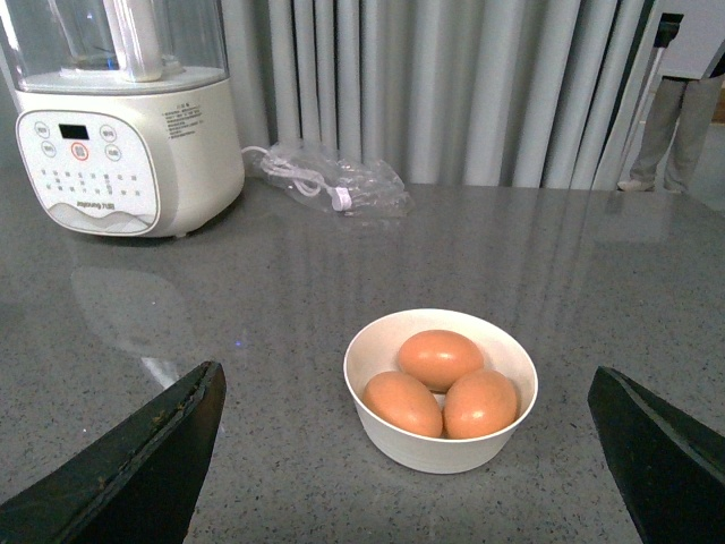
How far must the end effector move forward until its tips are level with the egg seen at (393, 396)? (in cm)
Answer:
Still 11.9 centimetres.
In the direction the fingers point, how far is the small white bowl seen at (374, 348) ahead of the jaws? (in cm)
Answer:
About 16.9 centimetres along the axis.
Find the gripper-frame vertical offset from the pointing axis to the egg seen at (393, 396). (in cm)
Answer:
The gripper should go 12.3 centimetres down.
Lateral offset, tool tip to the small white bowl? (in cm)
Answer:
Approximately 0.1 centimetres to the left.
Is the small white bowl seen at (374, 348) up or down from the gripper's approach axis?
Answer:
Move the gripper down.
